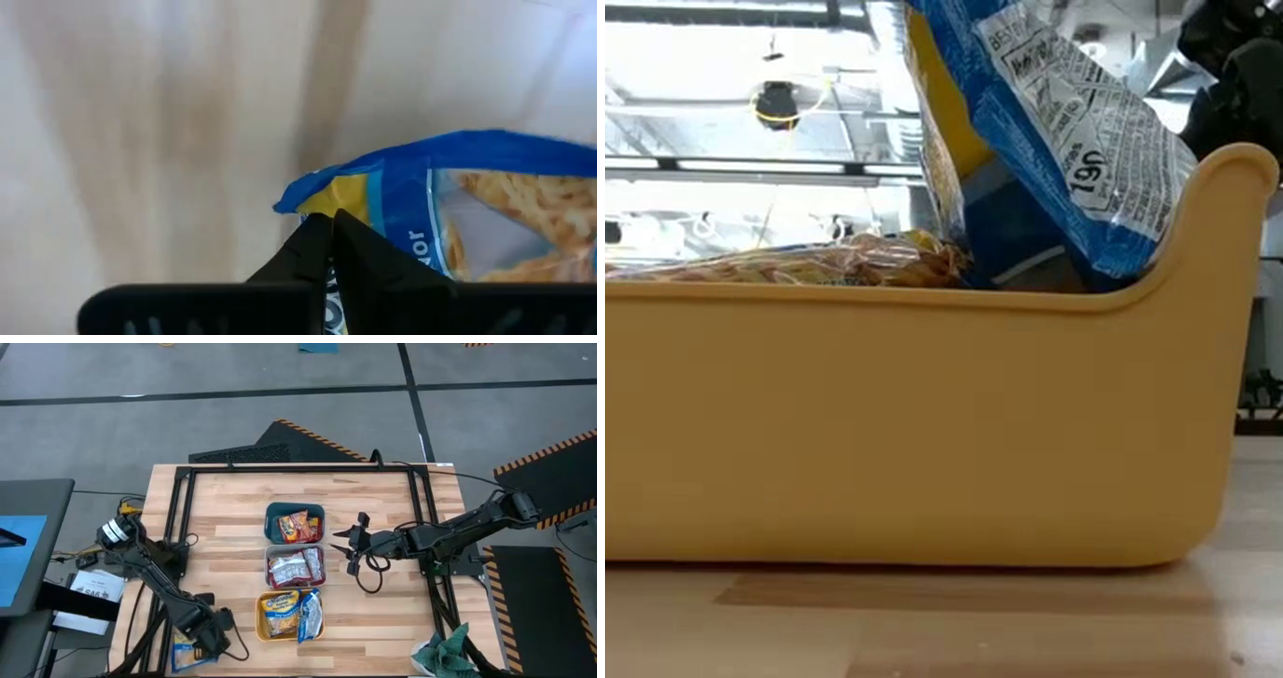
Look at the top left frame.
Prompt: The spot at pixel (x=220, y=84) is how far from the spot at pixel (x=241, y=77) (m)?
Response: Around 0.010 metres, point to point.

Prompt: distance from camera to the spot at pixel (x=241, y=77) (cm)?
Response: 12.9 centimetres.

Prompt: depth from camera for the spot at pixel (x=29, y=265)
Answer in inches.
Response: The depth is 6.5 inches.

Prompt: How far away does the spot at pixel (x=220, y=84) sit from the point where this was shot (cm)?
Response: Around 13.0 centimetres.

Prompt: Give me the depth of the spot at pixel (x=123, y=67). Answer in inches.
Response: I'd say 4.8 inches.

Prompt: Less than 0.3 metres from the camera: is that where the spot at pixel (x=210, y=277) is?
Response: Yes

